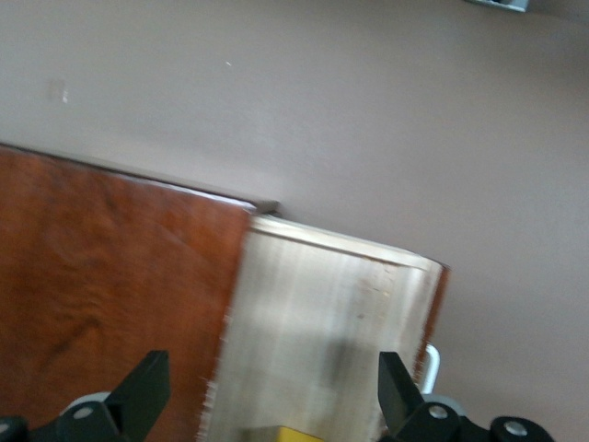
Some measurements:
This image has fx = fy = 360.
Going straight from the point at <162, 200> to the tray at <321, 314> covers 19.3cm.
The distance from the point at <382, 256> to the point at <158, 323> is 19.0cm.
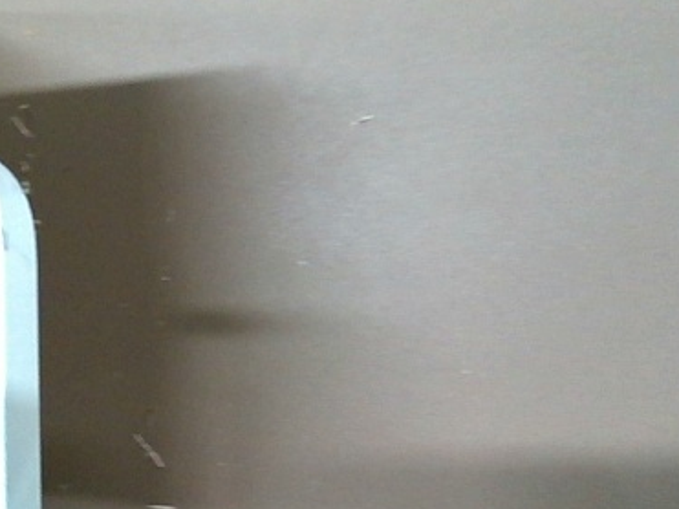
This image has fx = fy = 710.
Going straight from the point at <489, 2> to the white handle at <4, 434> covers 21.8cm.
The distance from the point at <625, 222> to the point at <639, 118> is 3.5cm.
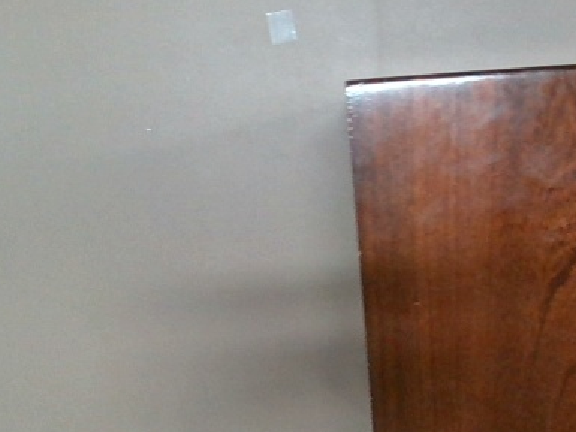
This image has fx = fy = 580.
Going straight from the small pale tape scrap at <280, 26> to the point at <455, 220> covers 29.9cm.
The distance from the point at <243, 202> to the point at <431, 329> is 27.4cm.
